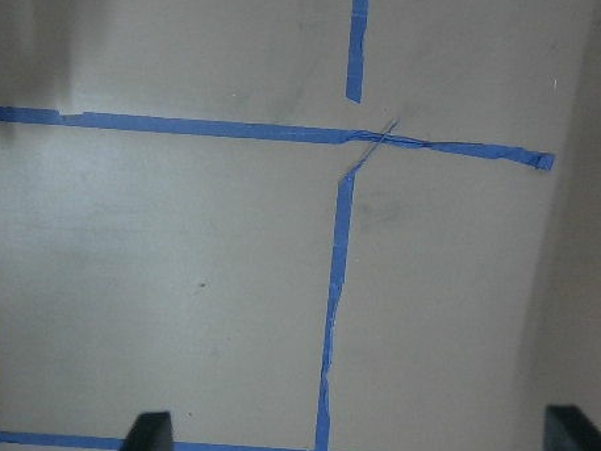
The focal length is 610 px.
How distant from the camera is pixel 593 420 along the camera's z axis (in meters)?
0.447

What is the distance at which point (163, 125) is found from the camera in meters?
0.394

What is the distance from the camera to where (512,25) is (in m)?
0.376

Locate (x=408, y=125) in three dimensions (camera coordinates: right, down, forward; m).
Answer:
(0.070, -0.065, 0.393)

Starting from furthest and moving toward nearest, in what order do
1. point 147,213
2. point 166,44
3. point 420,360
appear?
point 420,360
point 147,213
point 166,44

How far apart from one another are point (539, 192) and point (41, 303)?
0.347 m

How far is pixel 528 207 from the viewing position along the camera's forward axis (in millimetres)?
406

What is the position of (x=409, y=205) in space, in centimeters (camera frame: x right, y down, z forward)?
(7.3, -1.3, 40.7)

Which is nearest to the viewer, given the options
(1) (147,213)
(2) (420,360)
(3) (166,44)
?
(3) (166,44)

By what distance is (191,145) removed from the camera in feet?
1.304

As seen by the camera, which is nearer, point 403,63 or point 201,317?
point 403,63

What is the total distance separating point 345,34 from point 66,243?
231 mm

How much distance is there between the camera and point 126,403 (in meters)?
0.446

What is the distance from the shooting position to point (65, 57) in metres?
0.384

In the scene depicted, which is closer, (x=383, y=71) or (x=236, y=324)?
(x=383, y=71)

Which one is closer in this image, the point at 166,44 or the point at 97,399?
the point at 166,44

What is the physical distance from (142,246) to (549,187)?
275 millimetres

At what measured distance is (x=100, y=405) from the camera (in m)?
0.447

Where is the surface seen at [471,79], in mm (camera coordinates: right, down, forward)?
(109, -93, 385)

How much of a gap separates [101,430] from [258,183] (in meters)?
0.218

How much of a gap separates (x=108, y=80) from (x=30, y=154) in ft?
0.236

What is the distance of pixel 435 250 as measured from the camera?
415mm

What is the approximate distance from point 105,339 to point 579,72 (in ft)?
1.195
